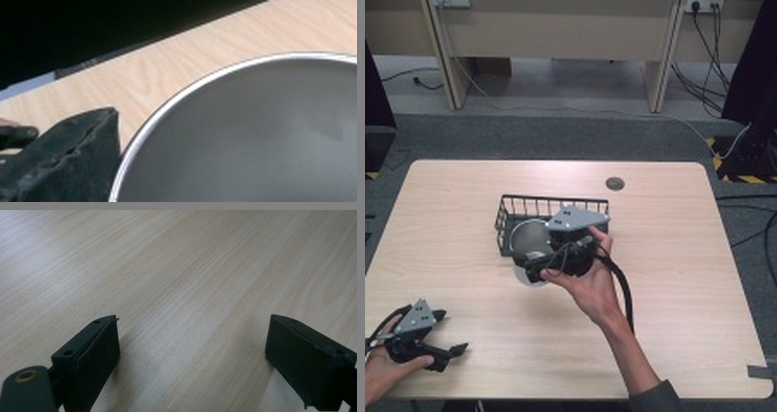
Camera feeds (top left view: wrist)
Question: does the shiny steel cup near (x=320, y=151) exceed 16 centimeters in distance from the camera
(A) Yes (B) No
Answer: B

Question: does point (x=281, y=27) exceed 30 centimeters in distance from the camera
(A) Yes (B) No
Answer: A

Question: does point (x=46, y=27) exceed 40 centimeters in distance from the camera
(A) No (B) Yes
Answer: B

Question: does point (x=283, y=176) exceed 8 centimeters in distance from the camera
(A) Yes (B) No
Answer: A

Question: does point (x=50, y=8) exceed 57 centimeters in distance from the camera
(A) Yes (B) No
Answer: A

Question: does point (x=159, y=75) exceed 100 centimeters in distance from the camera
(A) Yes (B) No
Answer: B

